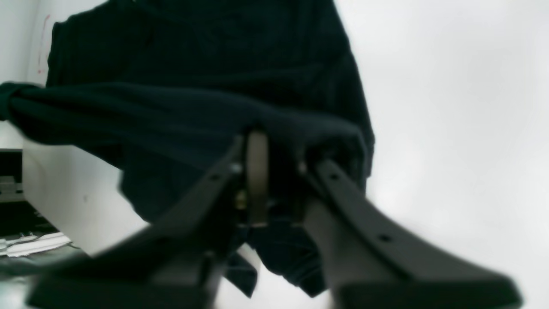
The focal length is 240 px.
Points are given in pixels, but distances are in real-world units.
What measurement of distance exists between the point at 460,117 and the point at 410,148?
34 mm

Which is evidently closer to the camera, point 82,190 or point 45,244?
point 82,190

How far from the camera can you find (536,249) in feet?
0.429

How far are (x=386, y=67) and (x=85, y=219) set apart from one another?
0.539 metres

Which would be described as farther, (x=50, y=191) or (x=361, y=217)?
(x=50, y=191)

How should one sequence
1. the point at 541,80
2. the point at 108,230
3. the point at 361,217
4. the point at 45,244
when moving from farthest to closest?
the point at 45,244 → the point at 108,230 → the point at 541,80 → the point at 361,217

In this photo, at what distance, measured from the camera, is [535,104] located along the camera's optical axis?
5.07 inches

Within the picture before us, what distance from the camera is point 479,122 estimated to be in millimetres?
142

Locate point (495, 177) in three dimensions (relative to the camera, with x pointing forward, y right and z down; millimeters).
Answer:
(140, 133, 14)

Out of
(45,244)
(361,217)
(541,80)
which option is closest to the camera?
(361,217)

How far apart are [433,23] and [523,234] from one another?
0.459ft

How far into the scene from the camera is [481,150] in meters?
0.143

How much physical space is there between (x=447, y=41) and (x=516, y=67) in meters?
0.040

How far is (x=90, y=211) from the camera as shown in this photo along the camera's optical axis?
16.60 inches

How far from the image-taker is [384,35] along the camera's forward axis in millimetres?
169

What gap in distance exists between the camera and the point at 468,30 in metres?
0.144

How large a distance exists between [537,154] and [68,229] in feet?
2.258

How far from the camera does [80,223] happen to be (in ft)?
1.459

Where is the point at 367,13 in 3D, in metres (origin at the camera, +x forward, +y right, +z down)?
(0.174, 0.069, -0.105)

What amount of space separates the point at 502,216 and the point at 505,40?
0.104 meters

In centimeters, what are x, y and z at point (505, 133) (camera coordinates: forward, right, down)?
(13.6, 13.6, -1.3)

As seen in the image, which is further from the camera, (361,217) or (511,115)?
(511,115)

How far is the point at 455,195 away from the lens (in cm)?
15.1
